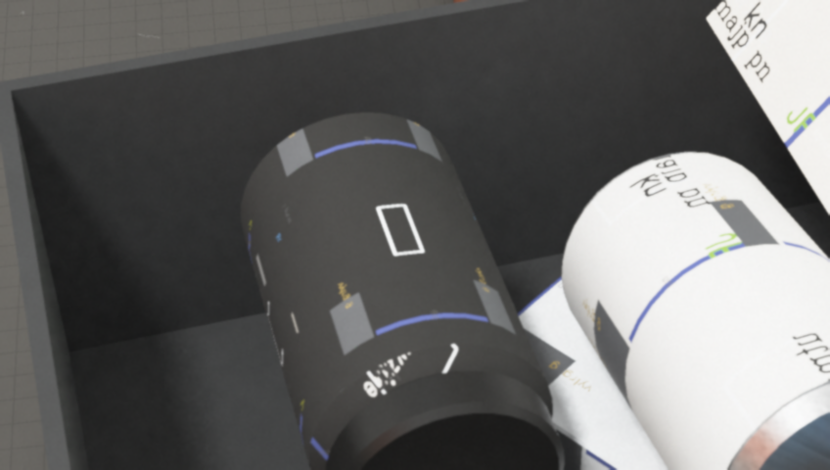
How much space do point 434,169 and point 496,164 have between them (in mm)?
101

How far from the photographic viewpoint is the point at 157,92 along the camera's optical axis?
564 mm

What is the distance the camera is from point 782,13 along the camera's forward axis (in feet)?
1.760

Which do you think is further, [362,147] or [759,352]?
[362,147]

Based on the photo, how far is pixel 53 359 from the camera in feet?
1.543

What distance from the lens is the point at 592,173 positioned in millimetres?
637

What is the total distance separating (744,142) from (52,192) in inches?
9.58

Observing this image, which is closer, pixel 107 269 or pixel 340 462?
pixel 340 462

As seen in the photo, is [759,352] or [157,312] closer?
[759,352]

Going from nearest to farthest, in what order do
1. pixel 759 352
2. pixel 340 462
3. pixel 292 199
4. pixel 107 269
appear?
pixel 759 352
pixel 340 462
pixel 292 199
pixel 107 269

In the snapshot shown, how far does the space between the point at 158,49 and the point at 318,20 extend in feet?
0.226

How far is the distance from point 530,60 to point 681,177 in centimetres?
11.3

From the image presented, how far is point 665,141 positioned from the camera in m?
0.635

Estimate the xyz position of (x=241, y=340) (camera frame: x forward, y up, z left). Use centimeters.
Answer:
(63.2, -3.7, 6.1)

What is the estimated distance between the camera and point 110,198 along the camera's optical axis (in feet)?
1.928

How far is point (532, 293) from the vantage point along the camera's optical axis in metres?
0.646

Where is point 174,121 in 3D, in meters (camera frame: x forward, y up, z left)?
(0.573, 0.036, 0.076)

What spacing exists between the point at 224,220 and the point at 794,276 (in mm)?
224

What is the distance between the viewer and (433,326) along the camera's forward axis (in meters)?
0.466

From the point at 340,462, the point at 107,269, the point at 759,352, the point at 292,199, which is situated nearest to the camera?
the point at 759,352

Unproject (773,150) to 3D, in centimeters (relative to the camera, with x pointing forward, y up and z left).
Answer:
(65.2, 3.0, -12.9)

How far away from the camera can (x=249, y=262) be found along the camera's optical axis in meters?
0.623

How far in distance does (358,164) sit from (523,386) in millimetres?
88
